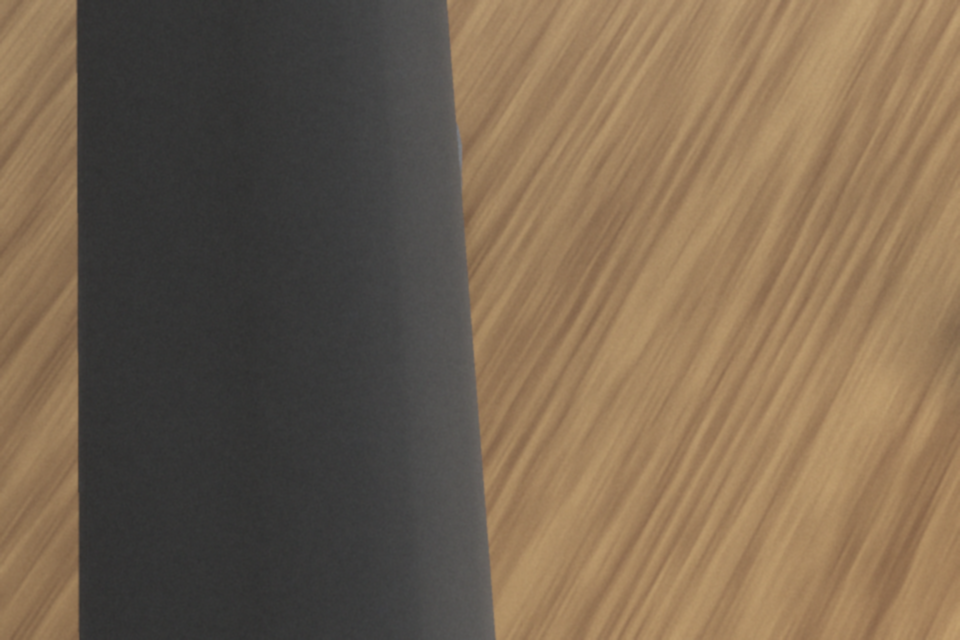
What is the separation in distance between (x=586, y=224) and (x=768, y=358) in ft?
0.300

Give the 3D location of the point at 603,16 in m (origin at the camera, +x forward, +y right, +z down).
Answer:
(1.055, 0.051, -0.126)

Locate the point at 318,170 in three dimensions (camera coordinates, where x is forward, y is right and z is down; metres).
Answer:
(0.357, -0.023, -0.021)

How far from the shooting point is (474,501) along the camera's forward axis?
14.03 inches

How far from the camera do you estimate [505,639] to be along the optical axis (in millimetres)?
920

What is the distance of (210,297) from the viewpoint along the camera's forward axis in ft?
1.141

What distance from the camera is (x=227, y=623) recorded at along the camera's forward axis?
0.327 metres

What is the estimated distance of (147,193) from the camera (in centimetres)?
35.9

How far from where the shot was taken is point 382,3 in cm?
37.5

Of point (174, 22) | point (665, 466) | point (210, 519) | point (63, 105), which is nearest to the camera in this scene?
point (210, 519)

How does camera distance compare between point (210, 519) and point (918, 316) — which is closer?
point (210, 519)

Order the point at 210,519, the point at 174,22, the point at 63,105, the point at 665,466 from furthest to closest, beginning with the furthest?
the point at 63,105 → the point at 665,466 → the point at 174,22 → the point at 210,519

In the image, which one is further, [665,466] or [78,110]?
[665,466]

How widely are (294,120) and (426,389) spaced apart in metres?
0.043

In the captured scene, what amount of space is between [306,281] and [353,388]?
17 millimetres

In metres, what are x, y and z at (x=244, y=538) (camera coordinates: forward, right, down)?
(0.332, -0.031, 0.029)

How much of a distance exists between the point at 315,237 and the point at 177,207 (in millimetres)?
21

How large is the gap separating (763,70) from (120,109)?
697 millimetres

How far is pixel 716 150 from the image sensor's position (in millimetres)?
1023

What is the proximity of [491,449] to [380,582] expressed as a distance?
0.624 meters

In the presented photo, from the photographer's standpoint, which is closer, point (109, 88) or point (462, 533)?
point (462, 533)

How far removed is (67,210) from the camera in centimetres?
100.9

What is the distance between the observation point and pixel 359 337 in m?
0.348
